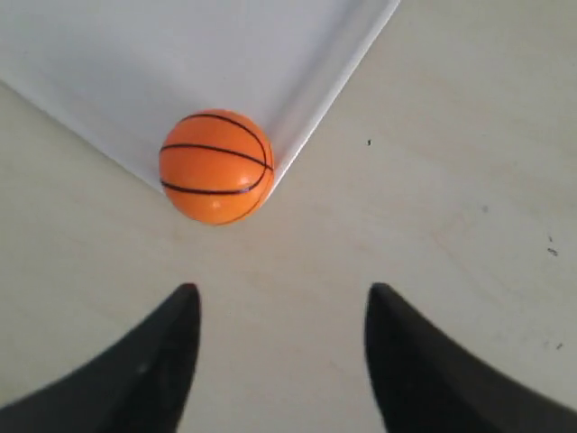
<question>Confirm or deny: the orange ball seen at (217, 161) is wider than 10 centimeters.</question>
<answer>no</answer>
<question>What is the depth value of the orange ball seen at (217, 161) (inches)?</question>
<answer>8.2 inches.</answer>
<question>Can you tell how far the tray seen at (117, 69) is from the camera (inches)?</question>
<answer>Estimated at 10.7 inches.</answer>
